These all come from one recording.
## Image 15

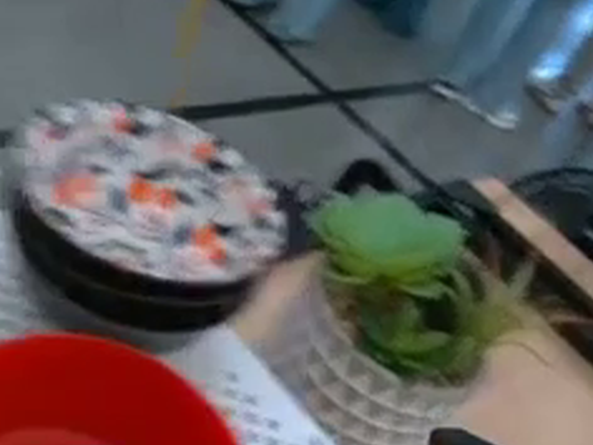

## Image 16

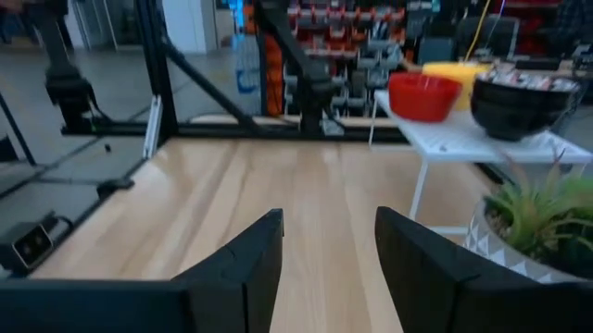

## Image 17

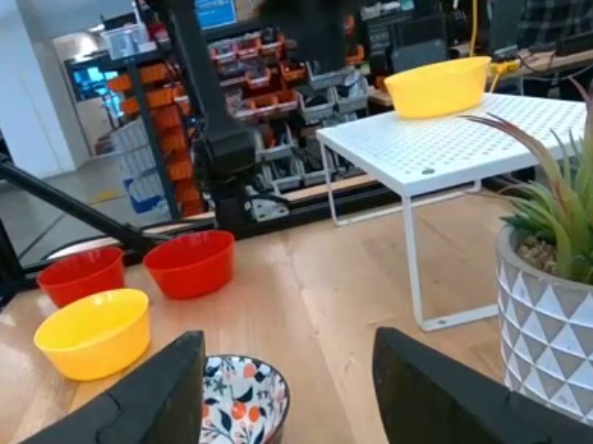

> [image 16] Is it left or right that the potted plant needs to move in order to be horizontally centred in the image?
Left
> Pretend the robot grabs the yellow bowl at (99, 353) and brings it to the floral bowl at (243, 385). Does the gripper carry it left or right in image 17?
Right
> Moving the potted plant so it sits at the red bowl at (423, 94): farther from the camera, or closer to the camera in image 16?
Farther
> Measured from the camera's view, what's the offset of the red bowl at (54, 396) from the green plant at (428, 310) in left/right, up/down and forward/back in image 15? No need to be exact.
Left 194mm, then down 34mm, then back 183mm
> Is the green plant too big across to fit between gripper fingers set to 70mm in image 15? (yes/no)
Yes
